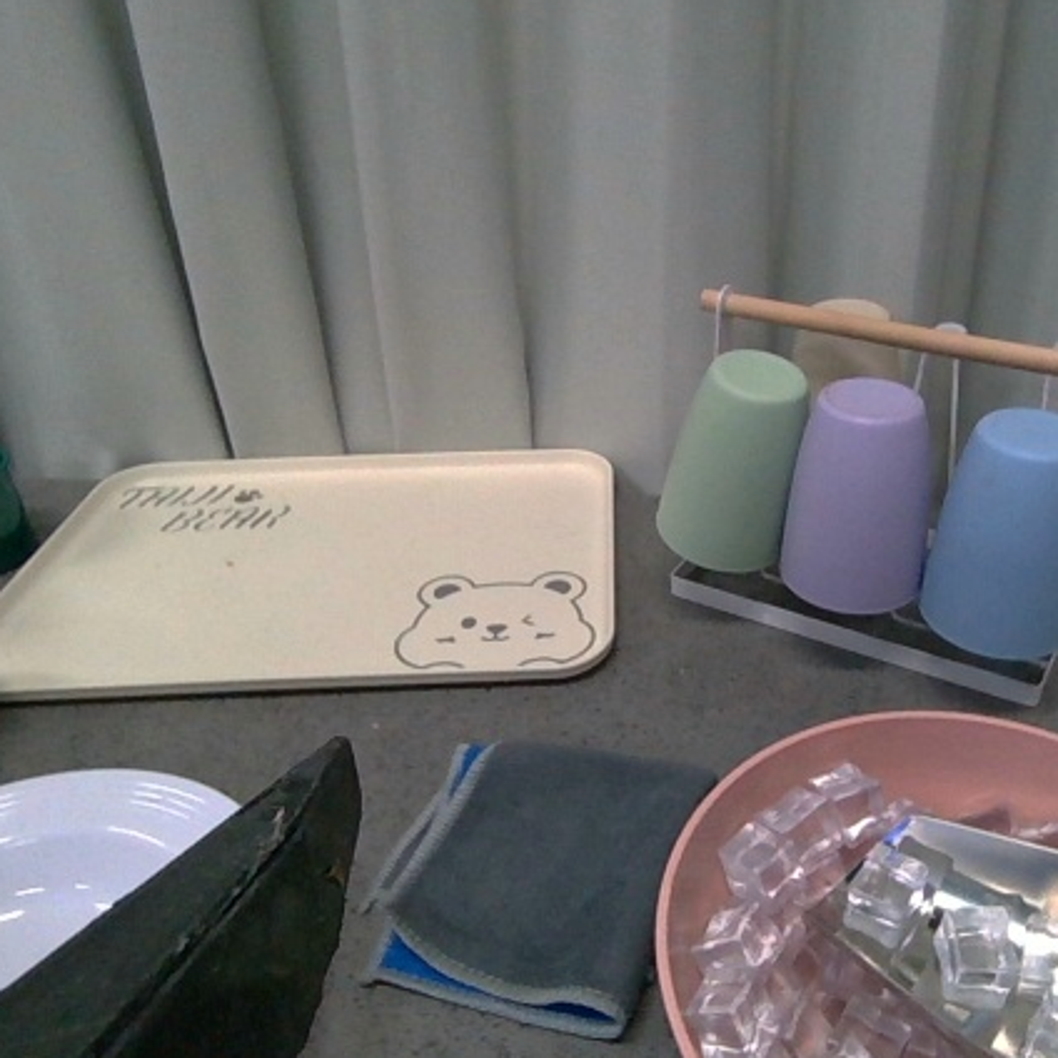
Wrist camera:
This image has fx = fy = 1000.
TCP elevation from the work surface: 27.8 centimeters
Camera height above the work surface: 34.8 centimeters
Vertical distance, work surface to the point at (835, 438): 14.7 centimeters
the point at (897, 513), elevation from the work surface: 11.2 centimeters
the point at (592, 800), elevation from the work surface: 1.9 centimeters
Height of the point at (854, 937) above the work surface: 8.4 centimeters
